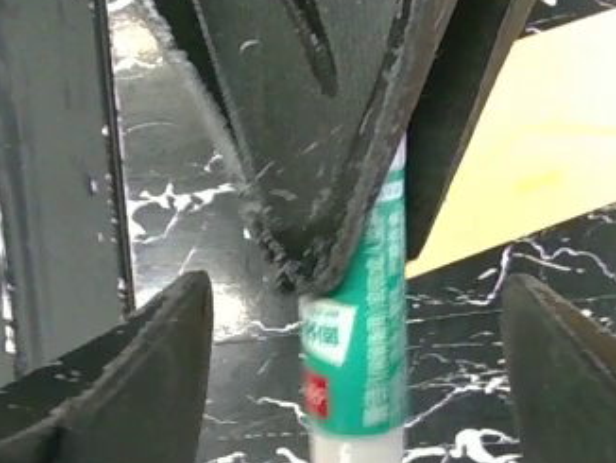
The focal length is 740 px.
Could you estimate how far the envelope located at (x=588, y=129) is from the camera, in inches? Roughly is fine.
17 inches
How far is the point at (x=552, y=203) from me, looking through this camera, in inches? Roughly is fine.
17 inches
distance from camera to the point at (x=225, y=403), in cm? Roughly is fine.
42 centimeters
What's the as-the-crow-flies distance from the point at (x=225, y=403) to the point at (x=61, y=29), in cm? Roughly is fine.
23 centimeters
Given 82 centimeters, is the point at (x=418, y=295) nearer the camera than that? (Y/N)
Y
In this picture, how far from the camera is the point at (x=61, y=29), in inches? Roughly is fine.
16 inches
